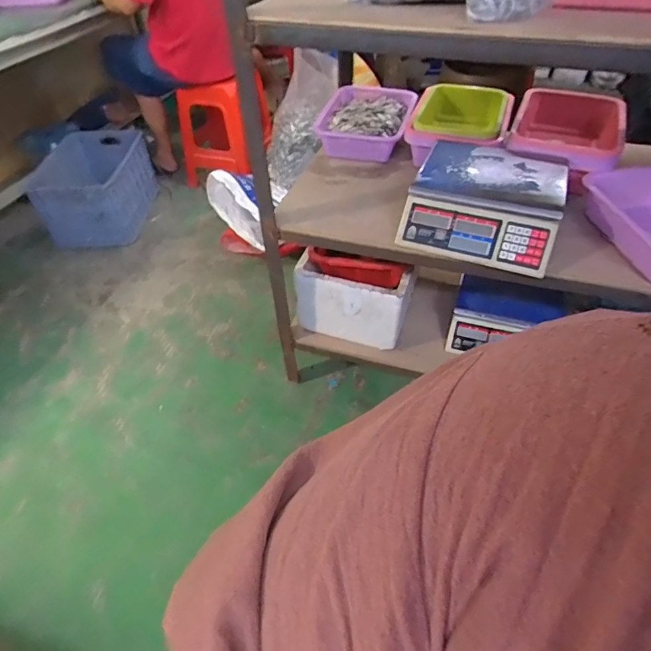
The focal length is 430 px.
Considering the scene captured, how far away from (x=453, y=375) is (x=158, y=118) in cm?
222.6

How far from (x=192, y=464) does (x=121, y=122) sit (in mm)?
1948

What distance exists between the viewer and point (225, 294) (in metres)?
1.674

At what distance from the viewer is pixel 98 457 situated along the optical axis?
1.192 m

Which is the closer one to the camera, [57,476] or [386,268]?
[386,268]

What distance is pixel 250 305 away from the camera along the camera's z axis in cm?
170.7

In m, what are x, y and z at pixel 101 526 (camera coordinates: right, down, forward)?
(-0.548, 0.491, 1.059)

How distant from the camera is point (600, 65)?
23.82 inches

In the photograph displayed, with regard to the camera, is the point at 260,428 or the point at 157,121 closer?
the point at 260,428

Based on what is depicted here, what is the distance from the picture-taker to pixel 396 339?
3.542 ft

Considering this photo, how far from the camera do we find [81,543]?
1.036m

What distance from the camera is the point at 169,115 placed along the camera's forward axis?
6.547 feet

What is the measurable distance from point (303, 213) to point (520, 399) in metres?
0.809

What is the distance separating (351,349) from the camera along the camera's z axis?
115.9cm

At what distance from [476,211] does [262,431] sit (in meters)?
0.721

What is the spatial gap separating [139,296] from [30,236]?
1.957 feet

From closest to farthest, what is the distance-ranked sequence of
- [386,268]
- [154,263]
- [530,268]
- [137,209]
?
[530,268] → [386,268] → [154,263] → [137,209]

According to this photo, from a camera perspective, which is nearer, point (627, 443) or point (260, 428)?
point (627, 443)

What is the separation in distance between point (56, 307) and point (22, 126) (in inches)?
40.34

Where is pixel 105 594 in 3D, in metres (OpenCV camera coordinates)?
(-0.488, 0.597, 0.962)

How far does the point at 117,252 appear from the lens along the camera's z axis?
5.147ft

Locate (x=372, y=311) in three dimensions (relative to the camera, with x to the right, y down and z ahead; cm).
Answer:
(11.3, -3.3, 104.7)

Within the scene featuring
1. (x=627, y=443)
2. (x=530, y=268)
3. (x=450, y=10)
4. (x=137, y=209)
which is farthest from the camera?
(x=137, y=209)
